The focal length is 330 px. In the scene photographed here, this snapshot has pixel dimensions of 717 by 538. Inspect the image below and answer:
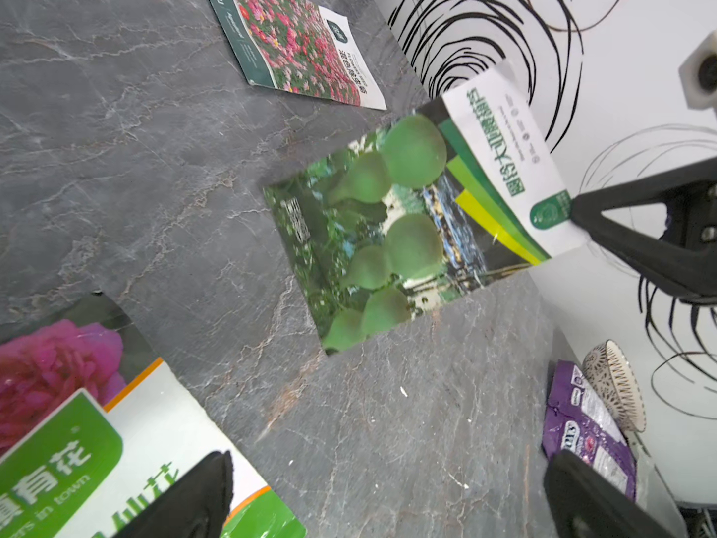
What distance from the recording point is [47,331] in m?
0.141

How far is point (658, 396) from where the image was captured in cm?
50.7

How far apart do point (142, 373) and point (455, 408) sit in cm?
22.9

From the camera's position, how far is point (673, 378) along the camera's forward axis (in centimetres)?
48.3

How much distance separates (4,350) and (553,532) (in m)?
0.423

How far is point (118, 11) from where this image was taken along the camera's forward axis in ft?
0.711

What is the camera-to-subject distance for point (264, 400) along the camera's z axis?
18.6 cm

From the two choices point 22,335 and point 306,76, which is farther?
point 306,76

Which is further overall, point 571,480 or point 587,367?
point 587,367

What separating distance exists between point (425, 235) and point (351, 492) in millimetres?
150

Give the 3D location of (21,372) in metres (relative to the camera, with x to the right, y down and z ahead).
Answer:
(-0.122, 0.035, 0.132)

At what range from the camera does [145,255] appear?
0.581 feet

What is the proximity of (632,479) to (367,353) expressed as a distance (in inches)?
15.92

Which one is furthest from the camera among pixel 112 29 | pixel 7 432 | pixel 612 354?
pixel 612 354

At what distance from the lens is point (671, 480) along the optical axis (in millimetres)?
548

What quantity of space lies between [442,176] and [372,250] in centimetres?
5.9

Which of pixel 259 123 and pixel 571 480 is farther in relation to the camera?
pixel 259 123

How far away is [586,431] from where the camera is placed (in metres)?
0.366

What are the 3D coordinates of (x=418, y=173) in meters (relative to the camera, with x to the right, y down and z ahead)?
(0.036, -0.053, 0.195)

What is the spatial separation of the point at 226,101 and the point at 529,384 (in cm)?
40.2

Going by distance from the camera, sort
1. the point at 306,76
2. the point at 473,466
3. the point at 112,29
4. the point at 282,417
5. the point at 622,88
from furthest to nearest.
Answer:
1. the point at 622,88
2. the point at 306,76
3. the point at 473,466
4. the point at 112,29
5. the point at 282,417

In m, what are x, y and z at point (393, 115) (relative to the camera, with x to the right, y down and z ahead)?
(0.043, -0.168, 0.390)

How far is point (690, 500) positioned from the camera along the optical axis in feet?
1.777
